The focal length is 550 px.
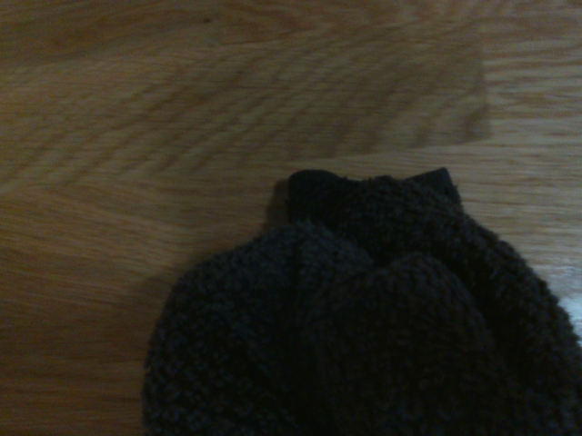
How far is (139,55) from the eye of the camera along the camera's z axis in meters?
0.214

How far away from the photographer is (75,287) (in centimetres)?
19.7

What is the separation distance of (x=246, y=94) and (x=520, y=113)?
0.333ft

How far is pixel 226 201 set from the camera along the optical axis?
202 millimetres

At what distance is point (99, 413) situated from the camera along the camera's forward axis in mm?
189

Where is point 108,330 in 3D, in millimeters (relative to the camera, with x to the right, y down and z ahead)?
(-64, 41, 194)

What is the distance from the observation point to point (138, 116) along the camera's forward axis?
209 millimetres

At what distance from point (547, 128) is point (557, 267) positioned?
0.051 meters

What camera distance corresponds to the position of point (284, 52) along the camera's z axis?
0.213 meters

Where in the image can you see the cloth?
(381, 328)

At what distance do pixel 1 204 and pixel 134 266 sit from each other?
0.181ft

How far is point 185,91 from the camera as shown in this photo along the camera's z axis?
21.1 cm

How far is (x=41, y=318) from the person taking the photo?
19.6 centimetres

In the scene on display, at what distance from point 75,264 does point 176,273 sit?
3.7cm

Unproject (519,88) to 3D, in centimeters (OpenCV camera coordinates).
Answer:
(8.4, -4.6, 20.6)
